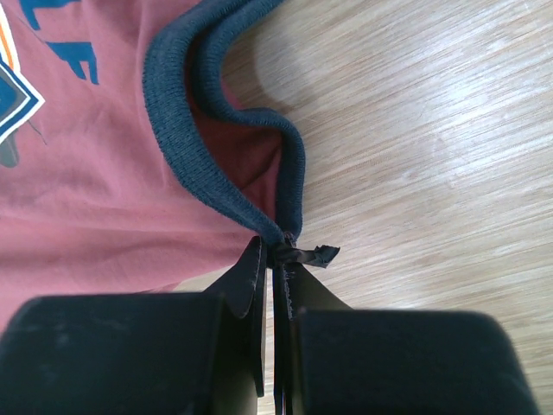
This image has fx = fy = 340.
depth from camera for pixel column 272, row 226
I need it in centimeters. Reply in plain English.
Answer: I'd say 14 centimeters.
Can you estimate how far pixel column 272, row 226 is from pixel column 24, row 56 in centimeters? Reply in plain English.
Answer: Just about 15 centimeters.
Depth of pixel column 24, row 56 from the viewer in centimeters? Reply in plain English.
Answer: Roughly 16 centimeters from the viewpoint.
